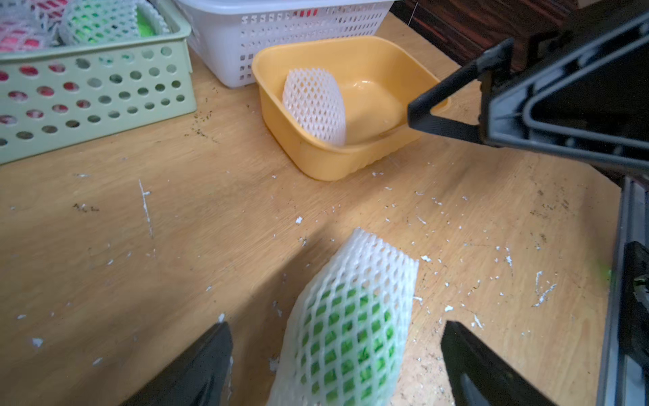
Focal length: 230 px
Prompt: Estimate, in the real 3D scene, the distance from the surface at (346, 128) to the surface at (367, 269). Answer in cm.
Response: 22.0

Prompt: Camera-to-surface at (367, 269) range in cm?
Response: 15.1

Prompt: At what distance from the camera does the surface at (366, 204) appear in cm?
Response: 26.7

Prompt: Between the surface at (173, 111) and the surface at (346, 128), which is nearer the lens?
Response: surface at (173, 111)

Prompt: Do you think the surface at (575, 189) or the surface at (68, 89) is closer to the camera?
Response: surface at (68, 89)

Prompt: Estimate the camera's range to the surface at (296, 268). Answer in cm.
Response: 20.9

